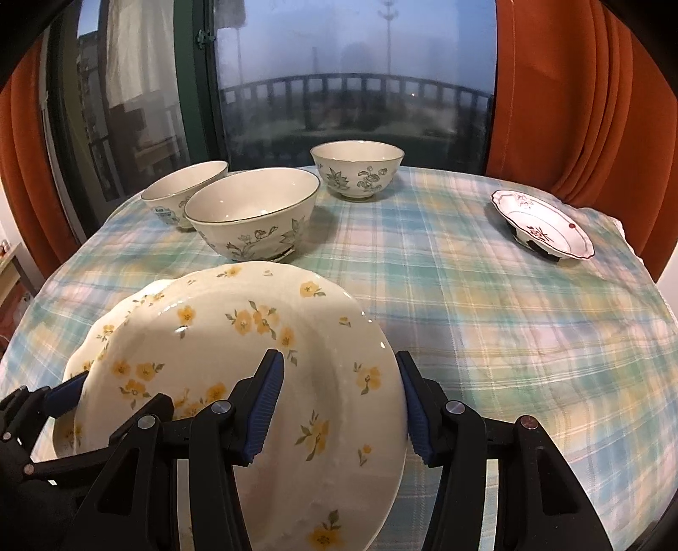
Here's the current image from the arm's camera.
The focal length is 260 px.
Please report the distance between the lens and the small red-rimmed dish @ (544, 224).
~30.7 centimeters

Please report the distance between the lens and the point at (299, 133).
~57.1 centimeters

Please report the distance between the lens and the checked tablecloth @ (487, 318).
~19.3 centimeters

